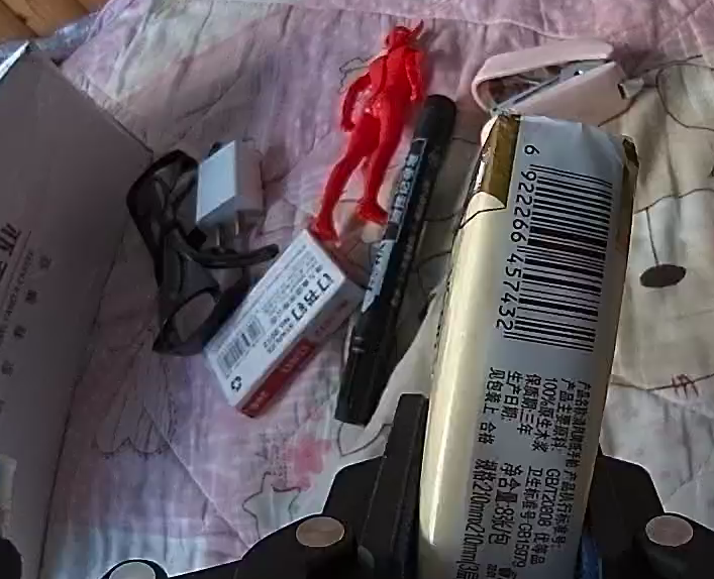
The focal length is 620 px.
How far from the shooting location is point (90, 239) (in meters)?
0.355

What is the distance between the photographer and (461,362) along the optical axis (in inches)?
3.11

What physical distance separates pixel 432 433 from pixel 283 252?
20.4 cm

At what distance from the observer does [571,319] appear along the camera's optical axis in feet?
0.249

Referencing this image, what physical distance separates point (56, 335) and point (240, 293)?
14.3 cm

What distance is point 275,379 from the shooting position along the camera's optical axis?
23.7 cm

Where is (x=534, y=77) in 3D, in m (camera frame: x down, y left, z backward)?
(-0.081, -0.065, -0.219)

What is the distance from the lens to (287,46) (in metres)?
0.367

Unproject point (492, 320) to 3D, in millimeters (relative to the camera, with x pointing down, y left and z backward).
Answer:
(4, -17, -78)

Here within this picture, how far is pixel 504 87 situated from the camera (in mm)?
228

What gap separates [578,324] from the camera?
76 millimetres

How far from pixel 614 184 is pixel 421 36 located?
0.248 meters

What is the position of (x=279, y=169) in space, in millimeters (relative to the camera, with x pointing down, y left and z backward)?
(-60, 40, -311)

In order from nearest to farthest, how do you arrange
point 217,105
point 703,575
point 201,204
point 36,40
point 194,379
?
point 703,575 < point 194,379 < point 201,204 < point 217,105 < point 36,40

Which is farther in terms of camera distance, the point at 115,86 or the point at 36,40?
the point at 36,40

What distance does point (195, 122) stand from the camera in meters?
0.391

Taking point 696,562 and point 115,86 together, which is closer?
point 696,562

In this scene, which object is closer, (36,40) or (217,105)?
(217,105)

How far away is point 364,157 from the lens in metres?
0.271

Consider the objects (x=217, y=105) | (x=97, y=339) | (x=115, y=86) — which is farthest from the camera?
(x=115, y=86)

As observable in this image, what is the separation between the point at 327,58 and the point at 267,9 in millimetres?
118

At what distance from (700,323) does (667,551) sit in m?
0.114
